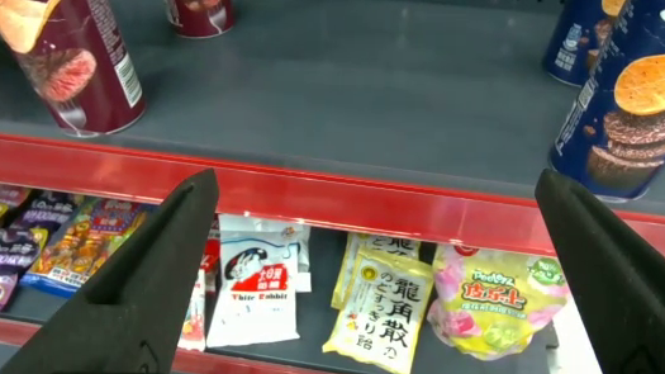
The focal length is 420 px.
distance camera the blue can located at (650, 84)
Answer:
The blue can located at (650, 84) sits about 0.215m away.
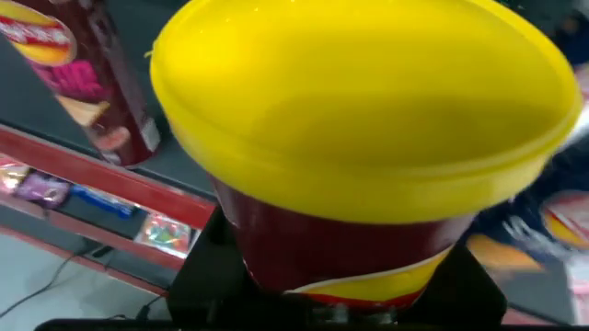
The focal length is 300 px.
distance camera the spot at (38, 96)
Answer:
The spot at (38, 96) sits about 0.384m away.
